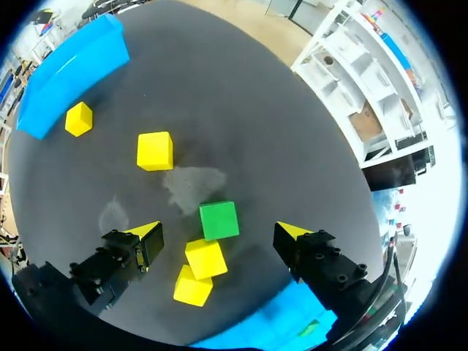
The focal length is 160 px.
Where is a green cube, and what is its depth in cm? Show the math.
Pixel: (218, 216)
Opposite edges: (201, 223), (236, 217)
Apparent size = √((236 − 201)² + (223 − 217)²) = 36 px
True size ≈ 2.8 cm
Distance from the camera = focal length × true size ÷ apparent size = 160 × 2.8 ÷ 36 = 12.4 cm
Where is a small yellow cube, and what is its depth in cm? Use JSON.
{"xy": [203, 254], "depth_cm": 11.1}
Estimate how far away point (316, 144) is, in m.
0.18
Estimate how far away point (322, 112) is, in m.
0.20
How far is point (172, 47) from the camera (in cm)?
18.0
